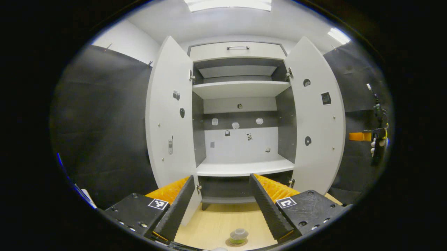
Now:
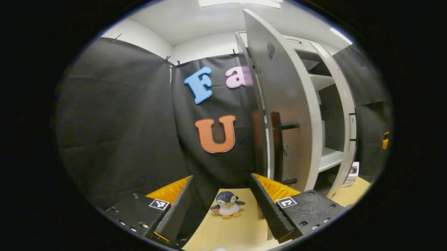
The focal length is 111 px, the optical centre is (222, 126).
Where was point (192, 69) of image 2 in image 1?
hidden
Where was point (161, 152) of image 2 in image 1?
[136, 142]
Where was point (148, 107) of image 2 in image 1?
[129, 105]
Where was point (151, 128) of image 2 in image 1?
[129, 122]
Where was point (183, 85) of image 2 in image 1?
hidden
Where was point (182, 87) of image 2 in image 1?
hidden
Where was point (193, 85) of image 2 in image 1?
hidden
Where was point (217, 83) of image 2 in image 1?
hidden
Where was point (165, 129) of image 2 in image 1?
[141, 124]
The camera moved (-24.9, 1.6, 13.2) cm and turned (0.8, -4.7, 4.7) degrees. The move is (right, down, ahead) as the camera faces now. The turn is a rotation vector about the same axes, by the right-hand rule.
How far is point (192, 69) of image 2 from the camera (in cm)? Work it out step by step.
In image 1: hidden, so can't triangulate
Depth ≈ 90.9 cm
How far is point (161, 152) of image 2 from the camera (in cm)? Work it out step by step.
In image 1: (136, 142)
Lens distortion: too large to triangulate
Depth ≈ 69.2 cm
